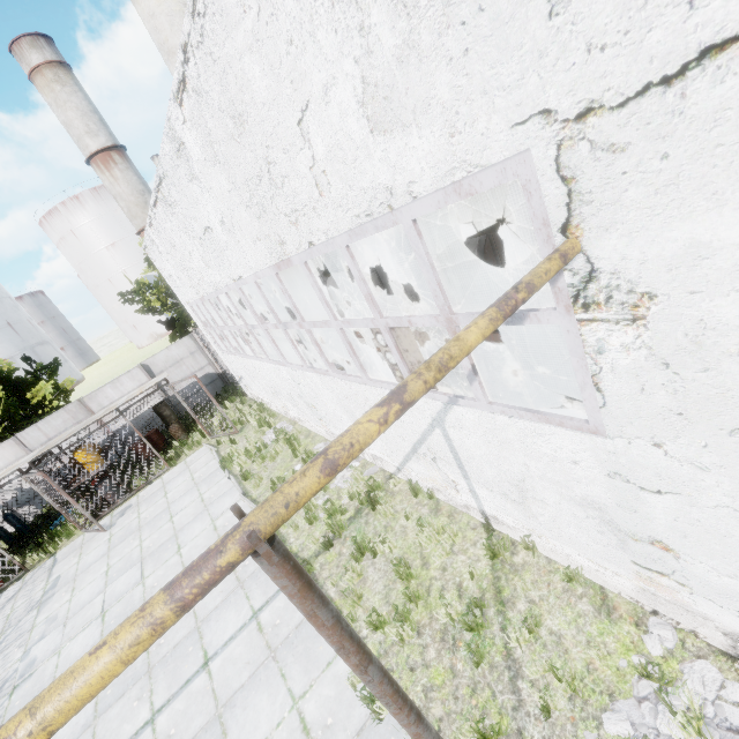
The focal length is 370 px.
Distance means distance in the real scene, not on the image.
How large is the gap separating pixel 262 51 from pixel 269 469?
1007 cm

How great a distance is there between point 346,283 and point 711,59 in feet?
47.4

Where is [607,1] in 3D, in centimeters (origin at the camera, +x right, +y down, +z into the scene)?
(113, -174, 174)

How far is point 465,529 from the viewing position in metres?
6.39

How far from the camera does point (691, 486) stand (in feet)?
9.68

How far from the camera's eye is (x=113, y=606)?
356 inches

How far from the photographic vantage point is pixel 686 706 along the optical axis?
11.8 ft

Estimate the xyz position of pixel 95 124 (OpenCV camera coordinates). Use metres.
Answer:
(-38.39, -34.34, 51.72)

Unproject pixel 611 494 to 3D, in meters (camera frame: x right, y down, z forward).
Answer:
(2.40, 1.24, 3.67)

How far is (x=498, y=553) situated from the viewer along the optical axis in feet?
18.6

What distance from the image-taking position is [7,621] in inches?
423

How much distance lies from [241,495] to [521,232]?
11.0m

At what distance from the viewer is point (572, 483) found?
400 centimetres

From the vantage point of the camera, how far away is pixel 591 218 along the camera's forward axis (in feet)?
7.68

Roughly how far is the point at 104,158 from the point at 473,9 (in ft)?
227

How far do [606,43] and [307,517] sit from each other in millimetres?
8430

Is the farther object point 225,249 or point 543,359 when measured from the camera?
point 543,359

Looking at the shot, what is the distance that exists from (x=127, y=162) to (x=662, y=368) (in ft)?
233

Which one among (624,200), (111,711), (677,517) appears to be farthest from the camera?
(111,711)

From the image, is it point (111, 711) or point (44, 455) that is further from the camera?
point (44, 455)

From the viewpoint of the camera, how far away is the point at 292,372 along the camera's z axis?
973cm

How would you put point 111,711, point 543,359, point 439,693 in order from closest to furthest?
point 439,693 < point 111,711 < point 543,359

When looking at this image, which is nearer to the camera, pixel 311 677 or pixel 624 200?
pixel 624 200
